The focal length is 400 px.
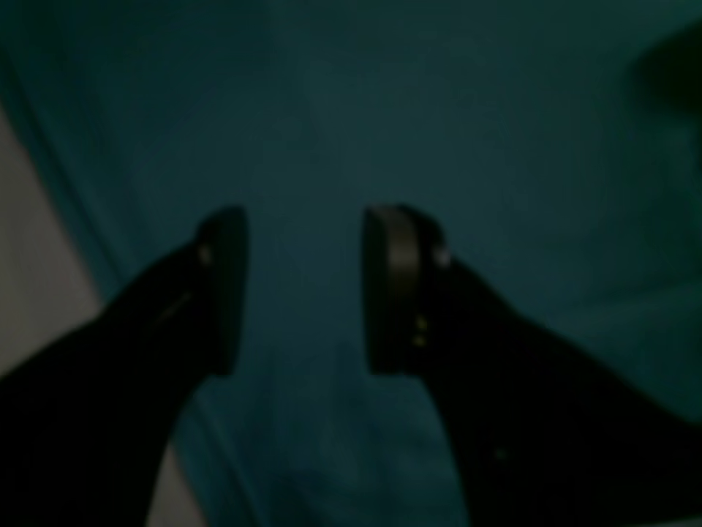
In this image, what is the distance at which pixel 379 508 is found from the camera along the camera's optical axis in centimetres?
24.8

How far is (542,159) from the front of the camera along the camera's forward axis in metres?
0.189

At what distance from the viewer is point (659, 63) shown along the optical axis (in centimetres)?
17.4

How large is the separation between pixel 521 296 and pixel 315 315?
0.107 metres

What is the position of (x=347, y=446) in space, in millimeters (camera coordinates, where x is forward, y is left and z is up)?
(240, 3, -111)

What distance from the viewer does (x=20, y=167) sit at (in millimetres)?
229

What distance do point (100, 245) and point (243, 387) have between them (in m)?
0.125

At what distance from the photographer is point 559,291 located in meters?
0.202

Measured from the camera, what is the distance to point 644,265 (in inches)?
7.63

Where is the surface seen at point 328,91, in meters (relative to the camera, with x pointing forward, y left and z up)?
(0.195, 0.011, 0.084)

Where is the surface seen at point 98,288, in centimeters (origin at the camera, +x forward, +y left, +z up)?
(24.0, 16.2, -1.6)

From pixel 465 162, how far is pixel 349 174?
5.6cm

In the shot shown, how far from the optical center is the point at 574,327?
205 mm

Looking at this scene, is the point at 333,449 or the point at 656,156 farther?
the point at 333,449

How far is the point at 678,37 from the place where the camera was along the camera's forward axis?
0.563 feet

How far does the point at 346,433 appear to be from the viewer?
0.782 ft

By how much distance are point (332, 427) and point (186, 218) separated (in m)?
0.151

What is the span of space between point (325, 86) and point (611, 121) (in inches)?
5.04

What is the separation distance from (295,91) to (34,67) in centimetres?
15.7
